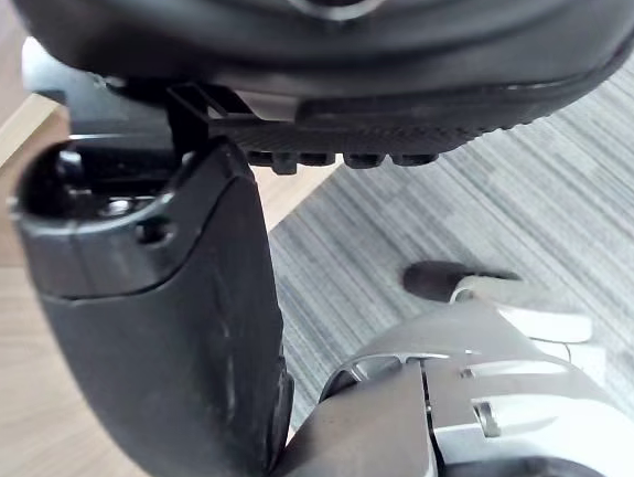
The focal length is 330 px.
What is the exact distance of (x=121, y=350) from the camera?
5.1 centimetres

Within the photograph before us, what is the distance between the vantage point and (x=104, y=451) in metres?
0.28

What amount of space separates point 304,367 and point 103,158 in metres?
0.65

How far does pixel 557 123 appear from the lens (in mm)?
584

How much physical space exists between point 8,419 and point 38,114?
213 mm

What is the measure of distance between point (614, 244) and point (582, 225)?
54 mm

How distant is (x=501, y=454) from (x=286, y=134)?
0.255ft

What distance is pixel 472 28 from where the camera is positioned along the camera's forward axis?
4.4 cm

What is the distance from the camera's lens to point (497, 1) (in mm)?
41

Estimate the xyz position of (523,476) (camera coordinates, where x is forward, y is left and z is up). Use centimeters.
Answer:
(6.4, -3.9, -4.5)

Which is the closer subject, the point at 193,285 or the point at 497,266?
the point at 193,285

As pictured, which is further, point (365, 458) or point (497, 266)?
point (497, 266)

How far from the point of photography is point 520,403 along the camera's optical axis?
7.4cm

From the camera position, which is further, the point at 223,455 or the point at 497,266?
the point at 497,266

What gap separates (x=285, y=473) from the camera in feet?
0.25

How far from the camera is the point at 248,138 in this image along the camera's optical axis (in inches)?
2.80

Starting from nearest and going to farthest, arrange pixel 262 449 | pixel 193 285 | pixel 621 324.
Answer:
1. pixel 193 285
2. pixel 262 449
3. pixel 621 324

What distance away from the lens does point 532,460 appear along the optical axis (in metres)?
0.06

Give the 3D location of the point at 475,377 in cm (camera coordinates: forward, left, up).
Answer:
(8.1, -3.8, -3.3)

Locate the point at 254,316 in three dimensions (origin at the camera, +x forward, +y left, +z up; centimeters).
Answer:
(6.6, 1.2, -1.6)

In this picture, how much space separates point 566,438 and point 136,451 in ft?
0.28

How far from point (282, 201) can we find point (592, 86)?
1.969 feet

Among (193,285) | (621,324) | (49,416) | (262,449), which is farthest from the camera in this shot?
(621,324)
